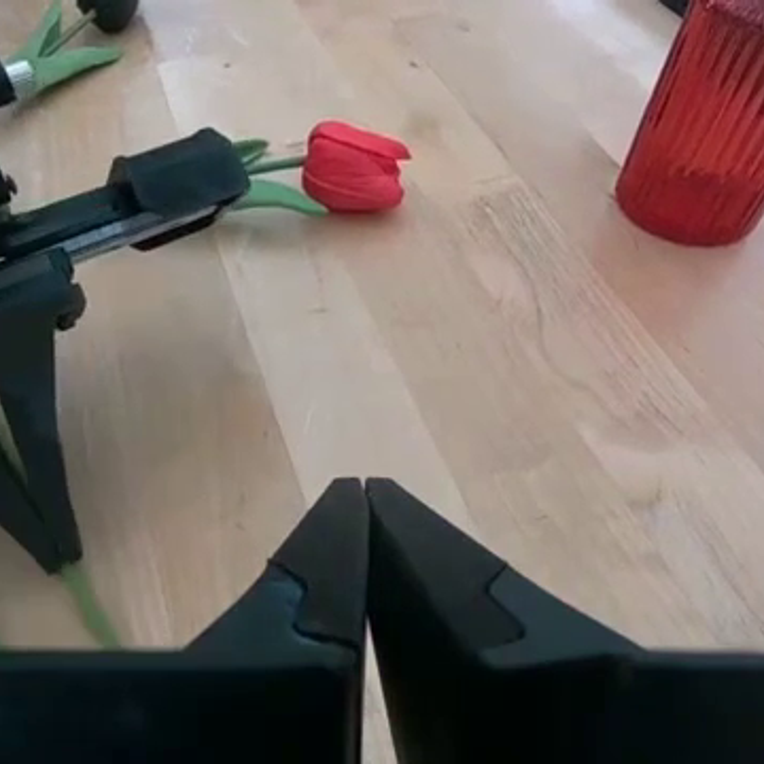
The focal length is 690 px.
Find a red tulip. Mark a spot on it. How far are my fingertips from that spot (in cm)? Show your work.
Where the fingertips would meet: at (369, 502), depth ≈ 10.9 cm
Red tulip: at (351, 164), depth ≈ 28.2 cm
Ahead = object depth − fingertip depth = 28.2 − 10.9 = 17.3 cm
Right of the fingertips ≈ 0.9 cm
Down from the fingertips ≈ -10.9 cm
Distance = √(ahead² + right² + down²) = √(17.3² + 0.9² + (-10.9)²) = 20.5 cm
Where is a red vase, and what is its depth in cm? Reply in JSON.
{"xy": [743, 107], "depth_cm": 23.4}
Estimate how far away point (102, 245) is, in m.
0.197
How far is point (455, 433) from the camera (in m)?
0.228
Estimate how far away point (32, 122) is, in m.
0.347
